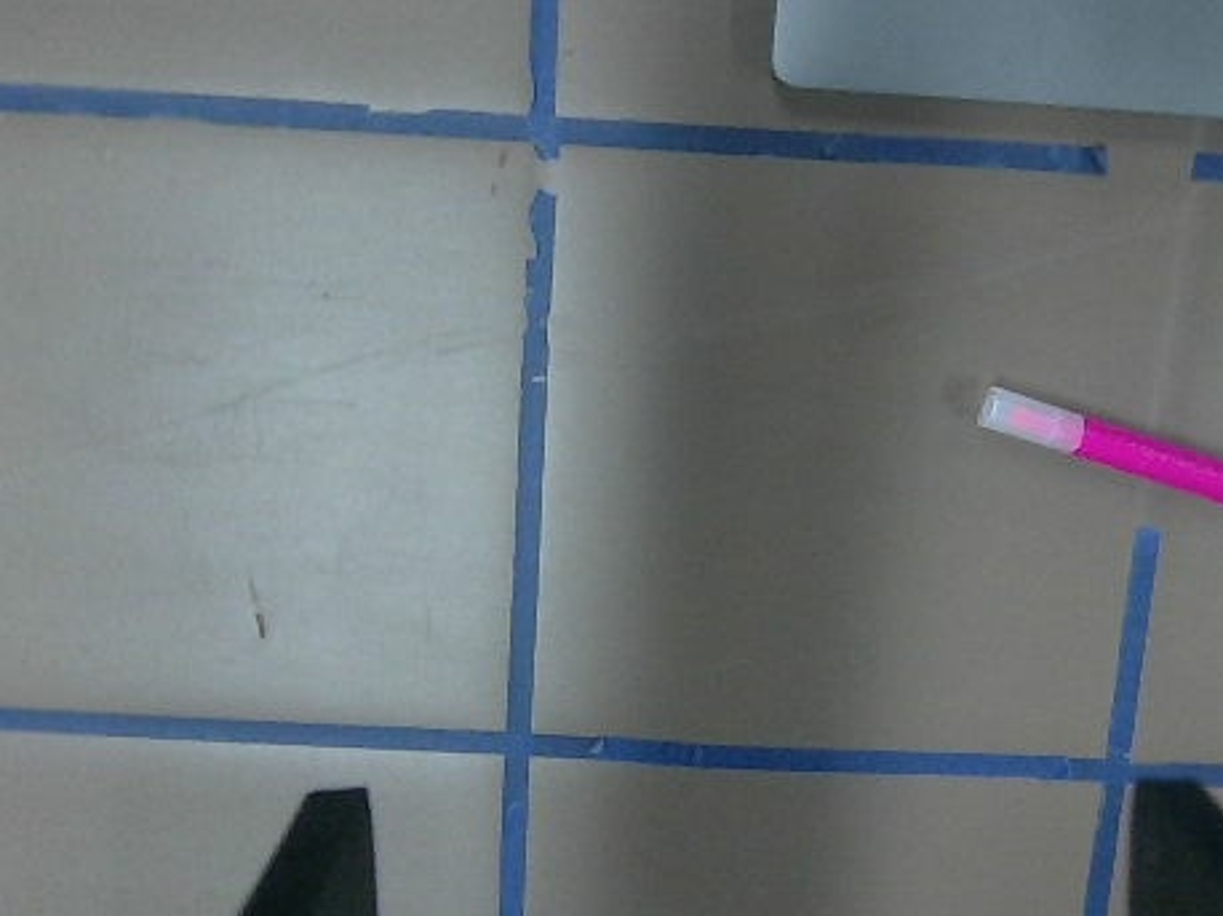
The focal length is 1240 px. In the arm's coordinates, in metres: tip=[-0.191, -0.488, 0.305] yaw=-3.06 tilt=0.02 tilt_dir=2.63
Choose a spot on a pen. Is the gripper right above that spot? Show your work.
Pen: at (1149, 460)
Going straight down, the gripper lands at: (671, 413)
Error right in the image ≈ 0.179 m
Error up in the image ≈ -0.021 m
Image right, in the arm's axes = (cos(yaw), sin(yaw)) = (cos(-3.06), sin(-3.06)) = (-0.997, -0.082)
Image up, in the arm's axes = (-sin(yaw), cos(yaw)) = (0.082, -0.997)
Move = error right × image right + error up × image up = 0.179 × (-0.997, -0.082) + (-0.021) × (0.082, -0.997) = (-0.180, 0.006) m
Goal = tip + move = (-0.191, -0.488) + (-0.180, 0.006) = (-0.371, -0.482) m
Length of the move = √((-0.180)² + 0.006²) = 0.180 m
Lined up (within 0.02 m)? 0.180 ≥ 0.02, so no
